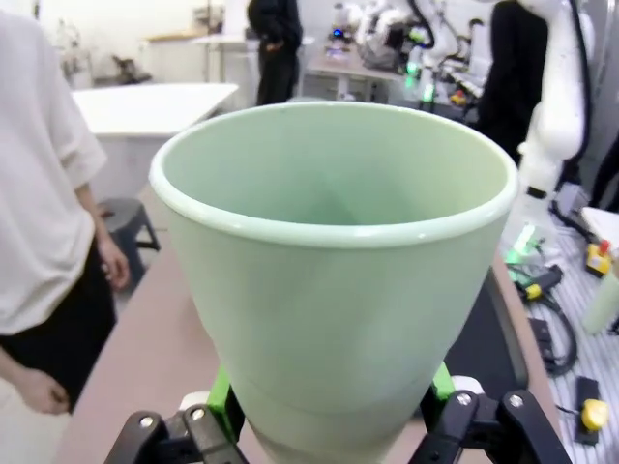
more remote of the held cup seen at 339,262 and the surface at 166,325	The surface at 166,325.
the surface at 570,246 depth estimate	87.2 cm.
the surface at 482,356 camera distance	41.4 cm.
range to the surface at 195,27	401.3 cm.
